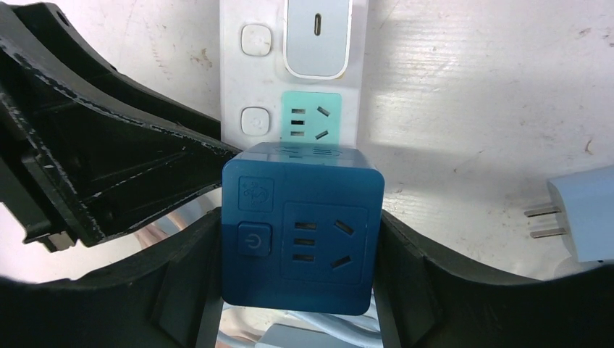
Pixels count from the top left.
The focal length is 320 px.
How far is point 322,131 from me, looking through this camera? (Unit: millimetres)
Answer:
170 millimetres
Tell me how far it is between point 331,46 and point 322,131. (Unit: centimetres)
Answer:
4.3 centimetres
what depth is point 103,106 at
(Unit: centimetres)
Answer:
12.8 centimetres
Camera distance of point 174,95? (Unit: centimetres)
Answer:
26.6 centimetres
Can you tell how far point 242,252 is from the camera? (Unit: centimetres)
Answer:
11.6 centimetres
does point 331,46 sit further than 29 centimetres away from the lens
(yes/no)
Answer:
No
